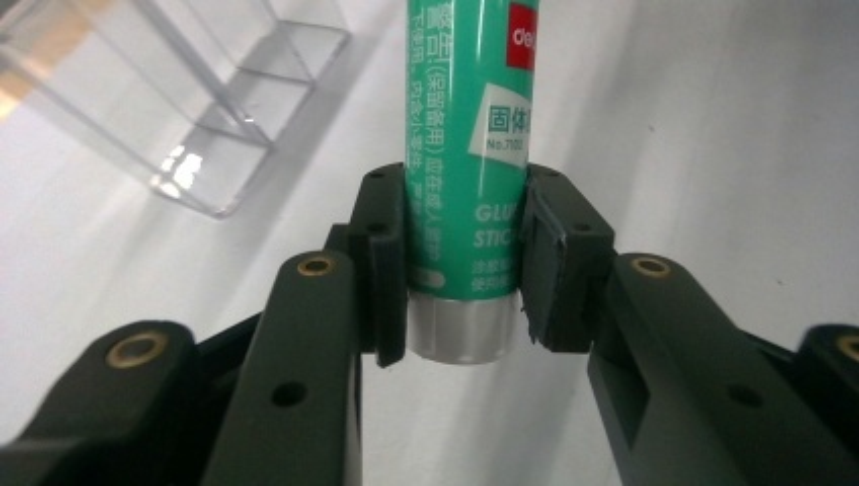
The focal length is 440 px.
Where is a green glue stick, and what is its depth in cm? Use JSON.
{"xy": [473, 35], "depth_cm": 8.6}
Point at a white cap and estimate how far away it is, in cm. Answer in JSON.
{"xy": [460, 329], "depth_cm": 10.2}
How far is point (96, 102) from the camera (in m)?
0.143
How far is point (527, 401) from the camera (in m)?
0.139
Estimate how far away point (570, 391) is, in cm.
13.7
